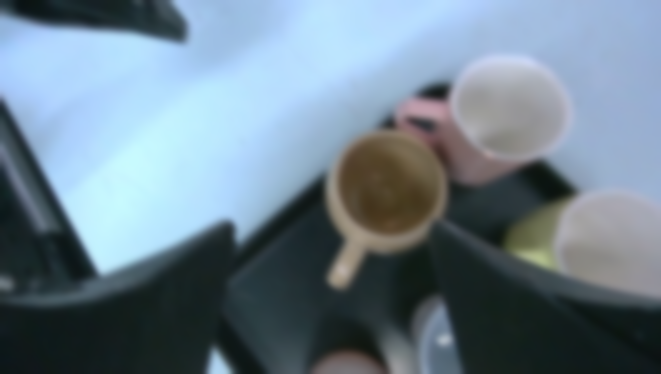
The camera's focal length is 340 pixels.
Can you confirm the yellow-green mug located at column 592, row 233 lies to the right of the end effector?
Yes.

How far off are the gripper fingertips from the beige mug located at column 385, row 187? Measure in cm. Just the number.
17.7

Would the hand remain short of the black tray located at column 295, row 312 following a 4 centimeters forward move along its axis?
No.

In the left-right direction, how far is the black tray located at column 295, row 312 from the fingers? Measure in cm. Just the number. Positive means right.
-3.5

